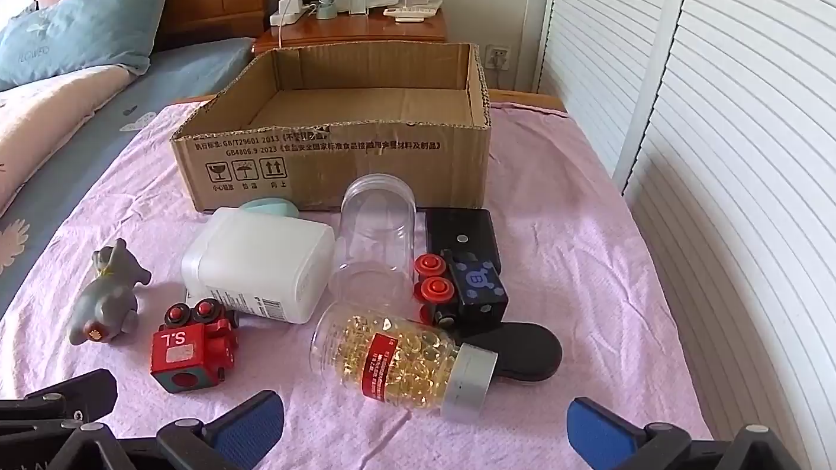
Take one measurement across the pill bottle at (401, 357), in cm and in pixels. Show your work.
Real size ≈ 4.3 cm
Edge pixels: (387, 402), (414, 322)
Size in pixels = √((414 - 387)² + (402 - 322)²) = 84 px
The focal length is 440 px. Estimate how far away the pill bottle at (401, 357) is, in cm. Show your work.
Distance = focal length × real size / size in pixels = 440 × 4.3 / 84 = 22.5 cm
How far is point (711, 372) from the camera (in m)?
0.473
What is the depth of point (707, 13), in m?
0.404
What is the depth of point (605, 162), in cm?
86.3
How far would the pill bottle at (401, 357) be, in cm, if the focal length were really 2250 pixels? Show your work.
Distance = focal length × real size / size in pixels = 2250 × 4.3 / 84 = 115.2 cm
